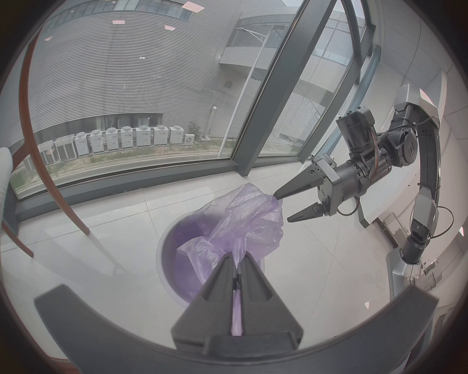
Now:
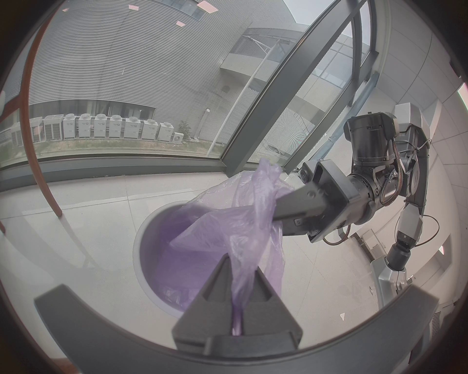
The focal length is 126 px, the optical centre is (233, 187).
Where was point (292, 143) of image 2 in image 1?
[305, 128]
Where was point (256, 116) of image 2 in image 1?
[263, 107]
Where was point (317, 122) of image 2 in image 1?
[327, 104]
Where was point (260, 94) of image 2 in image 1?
[263, 84]
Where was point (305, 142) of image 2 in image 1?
[318, 126]
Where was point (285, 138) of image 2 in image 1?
[297, 124]
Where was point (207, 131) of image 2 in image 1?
[216, 129]
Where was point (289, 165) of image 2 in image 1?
[303, 153]
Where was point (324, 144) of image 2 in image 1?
[338, 127]
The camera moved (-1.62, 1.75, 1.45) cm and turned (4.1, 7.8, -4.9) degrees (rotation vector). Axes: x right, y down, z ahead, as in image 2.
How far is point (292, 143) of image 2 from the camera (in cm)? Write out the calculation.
In image 1: (305, 128)
Lens distortion: too large to triangulate
Estimated depth ≈ 147.5 cm
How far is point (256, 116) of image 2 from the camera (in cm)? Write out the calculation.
In image 1: (263, 107)
Lens distortion: too large to triangulate
Estimated depth ≈ 68.2 cm
